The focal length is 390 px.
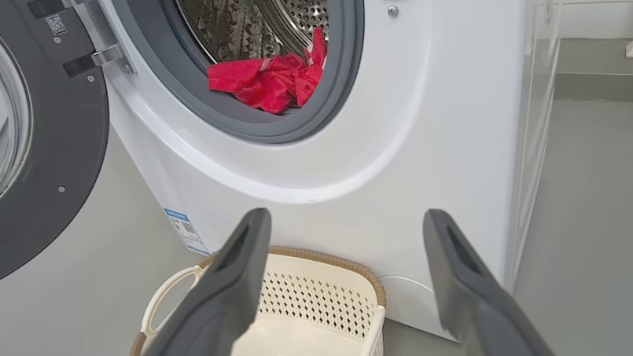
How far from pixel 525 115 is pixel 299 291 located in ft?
1.324

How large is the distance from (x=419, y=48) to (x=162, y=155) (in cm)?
43.0

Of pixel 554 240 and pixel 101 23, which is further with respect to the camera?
pixel 554 240

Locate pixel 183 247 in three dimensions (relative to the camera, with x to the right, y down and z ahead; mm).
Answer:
(-263, 139, 797)

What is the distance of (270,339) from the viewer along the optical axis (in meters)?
0.585

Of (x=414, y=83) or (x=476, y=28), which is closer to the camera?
(x=476, y=28)

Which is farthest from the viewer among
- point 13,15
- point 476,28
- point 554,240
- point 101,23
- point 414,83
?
point 554,240

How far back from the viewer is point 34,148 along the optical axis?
0.463 m

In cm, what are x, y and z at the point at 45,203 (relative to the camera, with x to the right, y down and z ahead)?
(-33.3, 3.2, 49.0)

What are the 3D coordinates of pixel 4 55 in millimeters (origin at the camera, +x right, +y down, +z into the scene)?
(-333, -131, 413)

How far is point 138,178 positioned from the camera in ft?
3.480

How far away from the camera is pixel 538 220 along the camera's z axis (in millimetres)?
639

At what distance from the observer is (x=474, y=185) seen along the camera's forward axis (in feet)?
1.075

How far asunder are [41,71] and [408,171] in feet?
1.399

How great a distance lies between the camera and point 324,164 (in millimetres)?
438

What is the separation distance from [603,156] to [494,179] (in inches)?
22.66

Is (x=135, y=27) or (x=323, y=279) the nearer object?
(x=135, y=27)

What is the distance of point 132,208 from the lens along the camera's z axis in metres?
0.958

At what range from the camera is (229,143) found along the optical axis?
1.678 feet

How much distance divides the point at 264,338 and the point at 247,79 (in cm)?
37.5

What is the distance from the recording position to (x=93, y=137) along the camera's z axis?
0.511 m

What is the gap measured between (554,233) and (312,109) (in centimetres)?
47.4

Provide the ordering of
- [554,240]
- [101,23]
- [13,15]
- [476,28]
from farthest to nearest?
[554,240] → [101,23] → [13,15] → [476,28]
